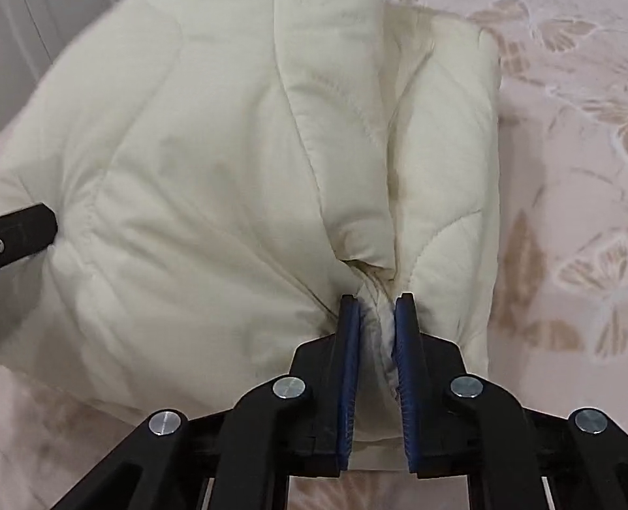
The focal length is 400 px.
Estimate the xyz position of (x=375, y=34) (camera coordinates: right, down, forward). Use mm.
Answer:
(21, -82, 134)

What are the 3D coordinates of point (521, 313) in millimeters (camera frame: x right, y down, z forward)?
(90, 28, 159)

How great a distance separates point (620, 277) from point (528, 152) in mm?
100

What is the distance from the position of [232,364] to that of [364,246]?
0.05m

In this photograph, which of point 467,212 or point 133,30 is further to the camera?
point 133,30

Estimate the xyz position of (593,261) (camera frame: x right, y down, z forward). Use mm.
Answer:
(135, 7, 163)

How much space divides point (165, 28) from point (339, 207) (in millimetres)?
114

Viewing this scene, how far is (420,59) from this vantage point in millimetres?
152

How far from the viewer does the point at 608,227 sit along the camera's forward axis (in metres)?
0.17

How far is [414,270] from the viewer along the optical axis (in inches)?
4.81

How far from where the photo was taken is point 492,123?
14.2 cm

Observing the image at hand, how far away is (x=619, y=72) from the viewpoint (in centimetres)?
25.1

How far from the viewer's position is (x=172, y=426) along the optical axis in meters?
0.07

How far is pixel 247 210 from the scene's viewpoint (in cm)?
11.5

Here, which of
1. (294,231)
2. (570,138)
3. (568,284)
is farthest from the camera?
(570,138)

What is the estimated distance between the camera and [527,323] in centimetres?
15.6

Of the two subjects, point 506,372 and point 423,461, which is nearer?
point 423,461

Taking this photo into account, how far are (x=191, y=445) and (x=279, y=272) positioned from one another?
5.8 centimetres

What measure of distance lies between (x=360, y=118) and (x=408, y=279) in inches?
2.11

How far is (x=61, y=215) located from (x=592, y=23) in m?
0.50

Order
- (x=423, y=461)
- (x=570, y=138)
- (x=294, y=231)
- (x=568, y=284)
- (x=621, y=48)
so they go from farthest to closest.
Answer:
1. (x=621, y=48)
2. (x=570, y=138)
3. (x=568, y=284)
4. (x=294, y=231)
5. (x=423, y=461)

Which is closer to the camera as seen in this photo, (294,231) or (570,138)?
(294,231)

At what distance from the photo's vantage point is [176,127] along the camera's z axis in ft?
0.39
